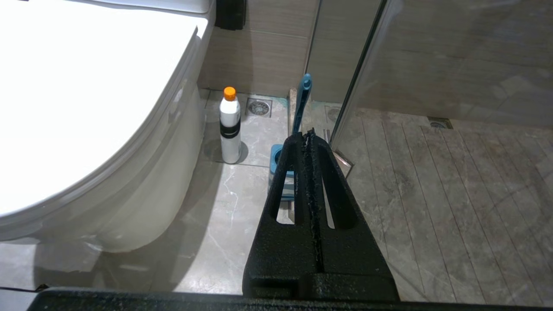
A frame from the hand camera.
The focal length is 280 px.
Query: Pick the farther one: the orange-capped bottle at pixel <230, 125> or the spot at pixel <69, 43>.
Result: the orange-capped bottle at pixel <230, 125>
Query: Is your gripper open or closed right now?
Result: My gripper looks closed, with its two black fingers meeting at the tips.
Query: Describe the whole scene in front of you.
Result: I'm looking down into a bathroom with a white toilet on the left and a glass partition with a grooved stone-look floor on the right. A white bottle stands on the shiny grey tiles near the wall, and a blue item is partly hidden behind my black gripper.
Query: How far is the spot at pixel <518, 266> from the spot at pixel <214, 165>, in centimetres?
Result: 83 centimeters
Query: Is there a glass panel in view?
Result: Yes, there is.
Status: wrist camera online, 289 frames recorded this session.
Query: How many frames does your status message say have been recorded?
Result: 289 frames
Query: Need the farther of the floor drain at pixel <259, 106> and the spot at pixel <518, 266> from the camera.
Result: the floor drain at pixel <259, 106>
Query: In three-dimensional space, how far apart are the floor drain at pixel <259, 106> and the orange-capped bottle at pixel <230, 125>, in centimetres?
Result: 29 centimeters
